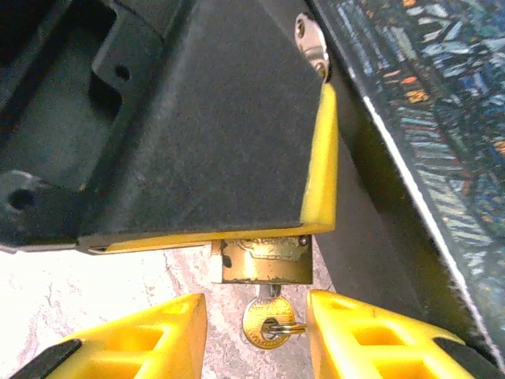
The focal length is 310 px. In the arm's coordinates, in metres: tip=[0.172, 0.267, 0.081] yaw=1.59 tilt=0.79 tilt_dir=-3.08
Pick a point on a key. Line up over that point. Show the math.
Key: pixel (267, 322)
Going straight down, the gripper lands at: (257, 306)
Gap right in the image ≈ 0.003 m
Gap up in the image ≈ -0.004 m
Image right, in the arm's axes = (cos(yaw), sin(yaw)) = (cos(1.59), sin(1.59)) = (-0.019, 1.000)
Image up, in the arm's axes = (-sin(yaw), cos(yaw)) = (-1.000, -0.019)
Move = gap right × image right + gap up × image up = 0.003 × (-0.019, 1.000) + (-0.004) × (-1.000, -0.019) = (0.004, 0.003) m
Target = tip + move = (0.172, 0.267) + (0.004, 0.003) = (0.176, 0.270) m
Distance to move = √(0.004² + 0.003²) = 0.005 m
Lined up to begin with (within 0.02 m)? 0.005 < 0.02, so yes
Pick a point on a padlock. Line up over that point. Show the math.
Padlock: pixel (264, 260)
Going straight down, the gripper lands at: (257, 306)
Gap right in the image ≈ 0.002 m
Gap up in the image ≈ 0.012 m
Image right, in the arm's axes = (cos(yaw), sin(yaw)) = (cos(1.59), sin(1.59)) = (-0.019, 1.000)
Image up, in the arm's axes = (-sin(yaw), cos(yaw)) = (-1.000, -0.019)
Move = gap right × image right + gap up × image up = 0.002 × (-0.019, 1.000) + 0.012 × (-1.000, -0.019) = (-0.012, 0.002) m
Target = tip + move = (0.172, 0.267) + (-0.012, 0.002) = (0.160, 0.269) m
Distance to move = √((-0.012)² + 0.002²) = 0.012 m
Lined up to begin with (within 0.02 m)? 0.012 < 0.02, so yes
